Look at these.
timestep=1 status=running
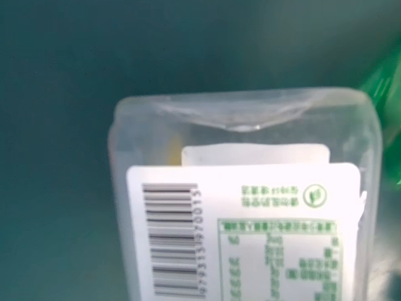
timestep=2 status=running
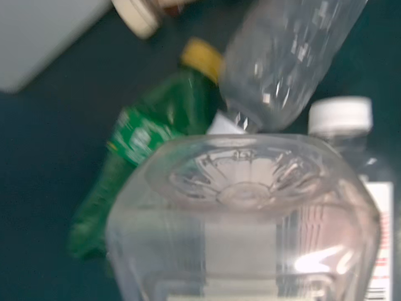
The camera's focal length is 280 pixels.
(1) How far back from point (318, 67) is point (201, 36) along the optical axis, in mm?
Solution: 65
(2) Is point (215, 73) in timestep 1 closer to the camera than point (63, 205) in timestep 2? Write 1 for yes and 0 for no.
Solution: 1
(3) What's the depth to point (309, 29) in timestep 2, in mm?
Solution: 141
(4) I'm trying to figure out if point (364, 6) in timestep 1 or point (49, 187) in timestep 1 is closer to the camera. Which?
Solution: point (364, 6) in timestep 1
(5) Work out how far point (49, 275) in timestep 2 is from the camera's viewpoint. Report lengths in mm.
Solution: 237
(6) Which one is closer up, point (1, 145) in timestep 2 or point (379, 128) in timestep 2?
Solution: point (379, 128) in timestep 2
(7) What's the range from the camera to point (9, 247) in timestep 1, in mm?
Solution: 180
